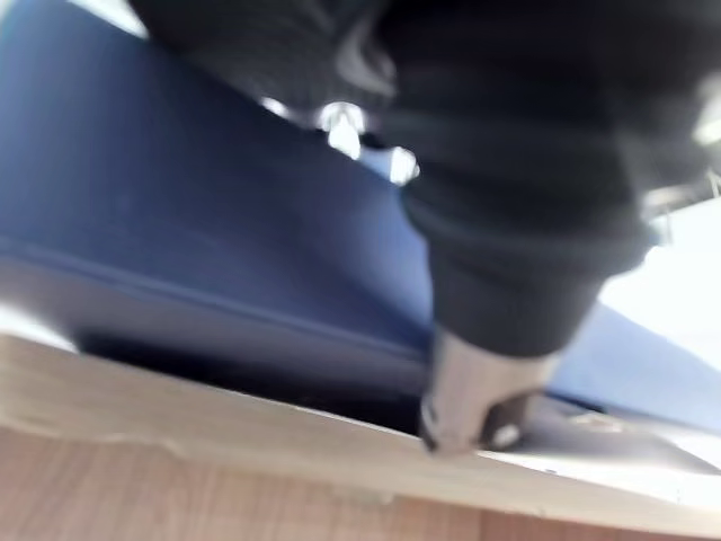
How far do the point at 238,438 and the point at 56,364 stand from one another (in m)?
0.048

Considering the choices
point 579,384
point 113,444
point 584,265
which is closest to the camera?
point 584,265

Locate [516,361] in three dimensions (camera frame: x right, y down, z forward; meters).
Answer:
(0.028, 0.016, 0.065)

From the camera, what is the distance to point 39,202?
0.053 meters

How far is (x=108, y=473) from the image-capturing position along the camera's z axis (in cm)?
12.2

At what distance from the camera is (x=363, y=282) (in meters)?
0.075

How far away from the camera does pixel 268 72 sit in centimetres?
6.2

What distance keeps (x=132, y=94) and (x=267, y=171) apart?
27 mm

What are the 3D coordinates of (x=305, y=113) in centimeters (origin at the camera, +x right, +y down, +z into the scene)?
(-1.3, -3.4, 7.1)

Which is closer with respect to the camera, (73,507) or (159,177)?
(159,177)

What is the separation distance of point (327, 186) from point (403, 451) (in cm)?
8.2

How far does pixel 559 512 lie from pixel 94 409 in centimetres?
17.4

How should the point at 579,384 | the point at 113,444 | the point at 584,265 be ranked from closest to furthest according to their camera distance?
1. the point at 584,265
2. the point at 579,384
3. the point at 113,444

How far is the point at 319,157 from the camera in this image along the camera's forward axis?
8.1 centimetres

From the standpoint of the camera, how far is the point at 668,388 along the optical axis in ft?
0.362

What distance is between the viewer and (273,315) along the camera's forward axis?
64 mm

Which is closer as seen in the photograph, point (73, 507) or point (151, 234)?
point (151, 234)

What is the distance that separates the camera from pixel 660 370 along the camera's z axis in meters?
0.112

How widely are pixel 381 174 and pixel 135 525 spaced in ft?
0.500

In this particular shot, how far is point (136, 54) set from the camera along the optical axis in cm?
6.8

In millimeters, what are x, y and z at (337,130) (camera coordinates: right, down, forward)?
(-7, -33, 76)

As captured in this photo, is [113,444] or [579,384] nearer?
[579,384]

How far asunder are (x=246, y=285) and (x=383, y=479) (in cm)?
9.5
